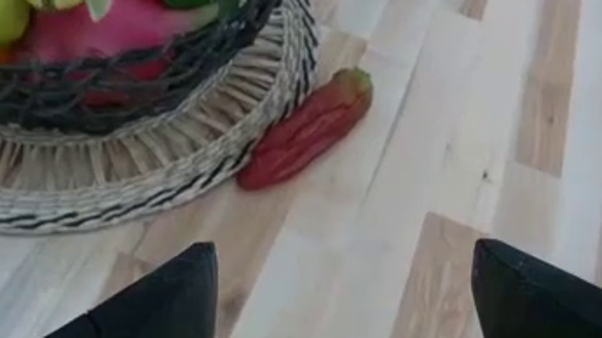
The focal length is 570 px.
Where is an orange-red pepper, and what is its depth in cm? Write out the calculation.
Pixel: (306, 135)
Edges: (291, 115), (322, 152)
Apparent size = √((322 - 291)² + (152 - 115)²) = 48 px
True size ≈ 3.4 cm
Depth = focal length · true size / apparent size = 570 · 3.4 / 48 = 40.4 cm
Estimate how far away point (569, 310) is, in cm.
7.5
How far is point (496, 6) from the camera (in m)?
0.544
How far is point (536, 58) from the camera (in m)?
0.507
